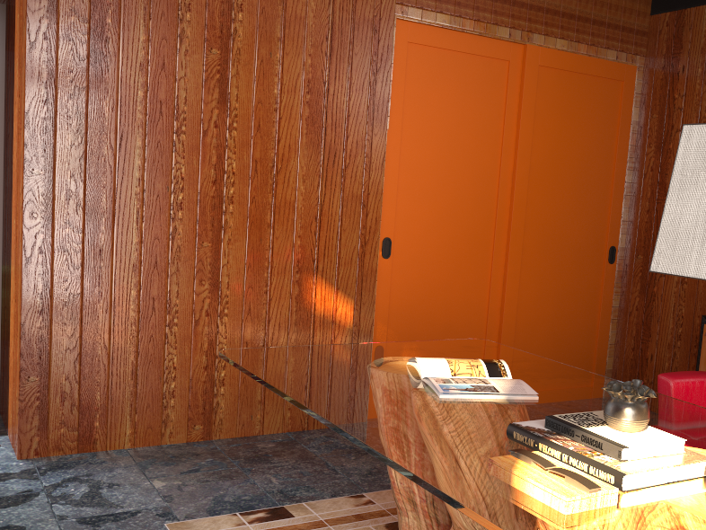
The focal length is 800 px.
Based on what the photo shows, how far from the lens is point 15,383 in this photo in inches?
134

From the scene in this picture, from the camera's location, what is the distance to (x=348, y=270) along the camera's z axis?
13.1 ft

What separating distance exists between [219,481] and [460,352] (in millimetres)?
1127

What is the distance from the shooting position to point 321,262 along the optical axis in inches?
154

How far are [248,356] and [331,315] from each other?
52.7 inches

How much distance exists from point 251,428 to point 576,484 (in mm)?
2521

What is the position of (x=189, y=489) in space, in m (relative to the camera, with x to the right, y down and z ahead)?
(-0.64, 0.88, 3.13)

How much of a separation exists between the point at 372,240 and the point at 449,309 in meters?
0.67

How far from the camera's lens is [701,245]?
1378mm

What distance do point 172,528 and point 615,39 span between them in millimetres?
3648

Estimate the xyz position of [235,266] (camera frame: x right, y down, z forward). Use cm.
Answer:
(-54, 1, 370)

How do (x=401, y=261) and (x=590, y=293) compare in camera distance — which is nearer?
(x=401, y=261)

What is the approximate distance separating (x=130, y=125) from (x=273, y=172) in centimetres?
67

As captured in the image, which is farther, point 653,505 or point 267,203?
point 267,203

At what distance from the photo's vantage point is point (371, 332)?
409 centimetres

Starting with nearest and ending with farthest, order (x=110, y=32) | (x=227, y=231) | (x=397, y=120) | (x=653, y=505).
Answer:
(x=653, y=505) < (x=110, y=32) < (x=227, y=231) < (x=397, y=120)

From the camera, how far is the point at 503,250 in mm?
4489

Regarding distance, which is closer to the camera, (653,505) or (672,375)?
(653,505)

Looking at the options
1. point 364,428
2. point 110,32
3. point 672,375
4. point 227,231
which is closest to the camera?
point 364,428

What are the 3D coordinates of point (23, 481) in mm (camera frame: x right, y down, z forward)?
(-1272, 836, 3119)

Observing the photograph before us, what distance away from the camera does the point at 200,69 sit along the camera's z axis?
352 cm

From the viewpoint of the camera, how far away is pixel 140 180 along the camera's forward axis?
3453 millimetres

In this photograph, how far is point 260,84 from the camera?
3.66 meters
